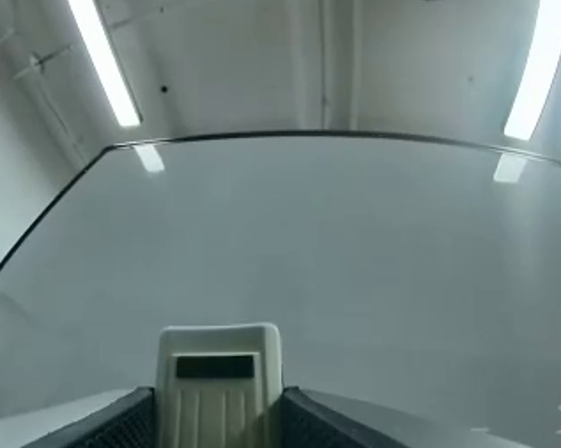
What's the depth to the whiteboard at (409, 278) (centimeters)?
25.7 centimeters.
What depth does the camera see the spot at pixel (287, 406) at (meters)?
0.084 meters.
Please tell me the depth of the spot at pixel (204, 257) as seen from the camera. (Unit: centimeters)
30.1 centimeters.
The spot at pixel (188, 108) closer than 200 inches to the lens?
Yes.
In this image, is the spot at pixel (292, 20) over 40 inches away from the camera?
Yes.
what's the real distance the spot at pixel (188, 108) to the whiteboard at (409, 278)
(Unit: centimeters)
223.2 centimeters.
